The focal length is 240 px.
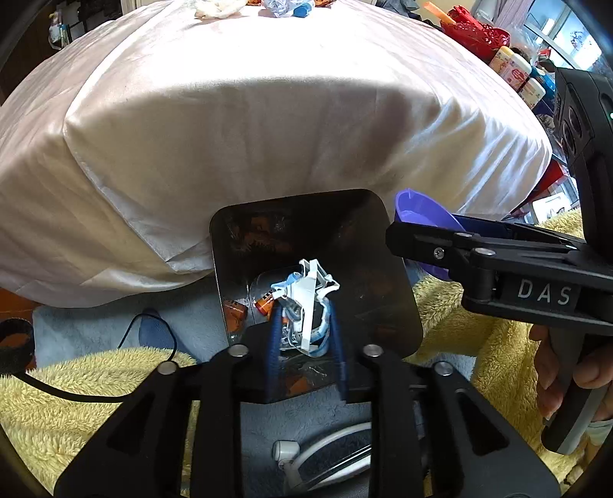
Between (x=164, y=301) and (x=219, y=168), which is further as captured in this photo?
(x=164, y=301)

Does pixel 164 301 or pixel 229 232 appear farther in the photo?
pixel 164 301

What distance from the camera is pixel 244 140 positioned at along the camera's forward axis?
0.131m

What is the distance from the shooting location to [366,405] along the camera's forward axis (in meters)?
0.385

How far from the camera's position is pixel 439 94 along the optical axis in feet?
0.416

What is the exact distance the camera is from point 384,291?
28.0 cm

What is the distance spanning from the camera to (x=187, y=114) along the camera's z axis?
9.9 cm

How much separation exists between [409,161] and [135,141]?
0.220 meters

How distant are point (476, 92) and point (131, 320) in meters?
0.636

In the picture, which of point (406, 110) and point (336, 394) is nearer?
point (406, 110)

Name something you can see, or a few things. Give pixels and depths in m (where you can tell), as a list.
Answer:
- bin [387,268]: 0.269 m
- grey rug [95,326]

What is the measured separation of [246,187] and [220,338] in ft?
1.036

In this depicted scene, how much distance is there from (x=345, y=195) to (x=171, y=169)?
7.34 inches

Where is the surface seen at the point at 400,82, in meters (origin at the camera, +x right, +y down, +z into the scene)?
(0.060, -0.107, 0.117)

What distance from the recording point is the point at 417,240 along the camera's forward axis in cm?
10.4

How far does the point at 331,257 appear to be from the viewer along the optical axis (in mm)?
400

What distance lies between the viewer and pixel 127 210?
0.144 meters

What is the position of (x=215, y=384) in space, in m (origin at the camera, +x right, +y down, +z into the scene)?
(-0.029, 0.044, 0.061)
